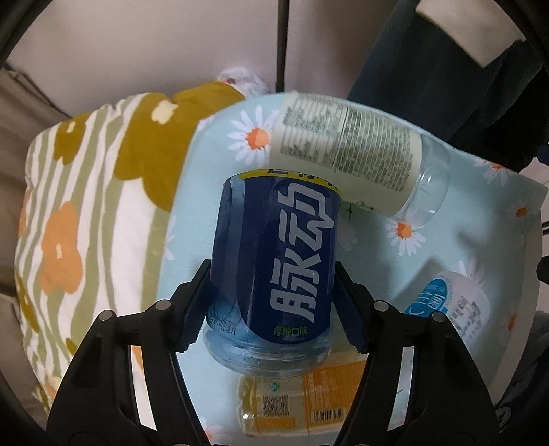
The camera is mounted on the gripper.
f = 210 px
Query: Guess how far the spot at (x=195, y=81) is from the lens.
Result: 548 millimeters.
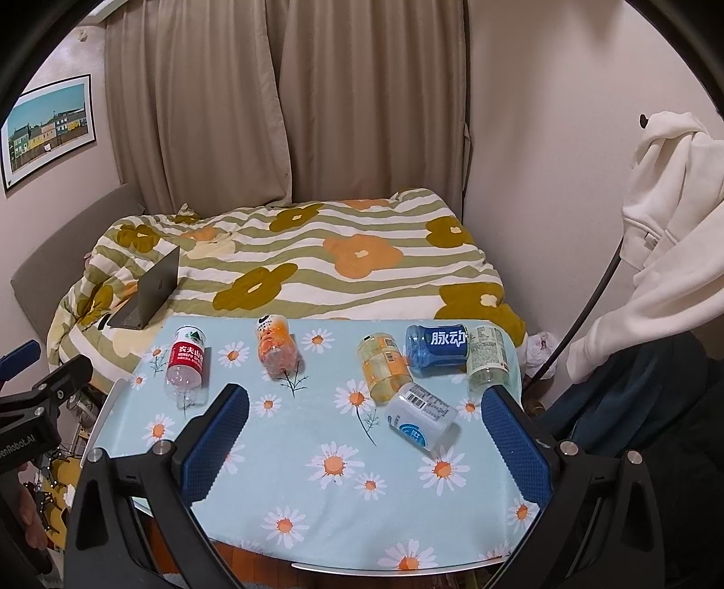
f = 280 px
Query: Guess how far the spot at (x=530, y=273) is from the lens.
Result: 863 millimeters.
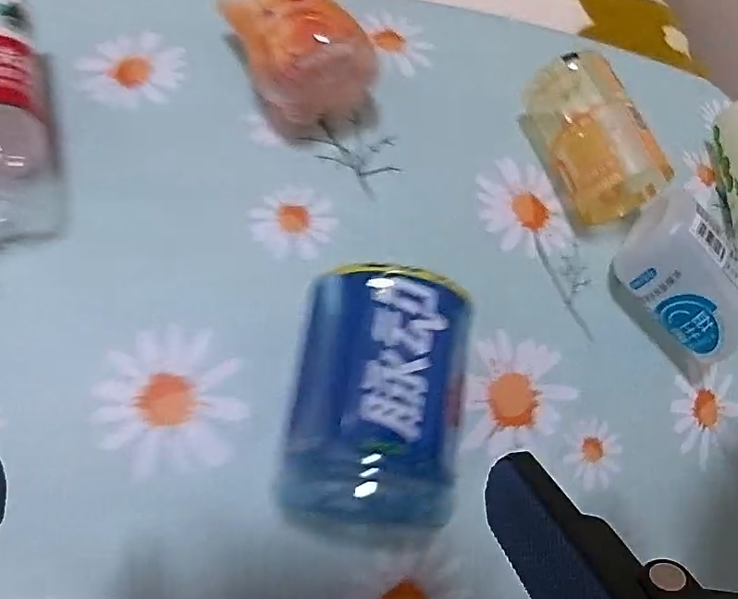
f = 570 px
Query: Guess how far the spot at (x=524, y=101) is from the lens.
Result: 332 millimeters.
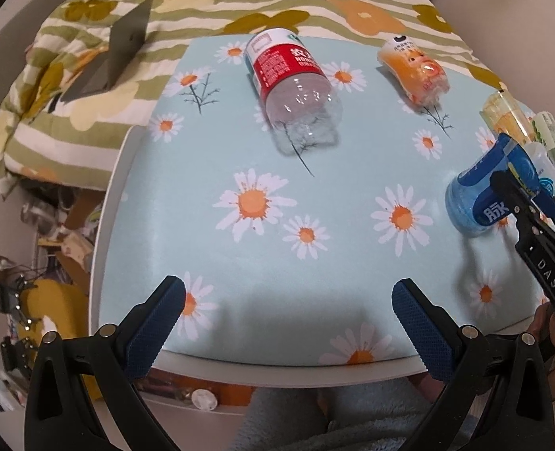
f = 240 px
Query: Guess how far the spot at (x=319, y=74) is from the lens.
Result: 176 millimeters.
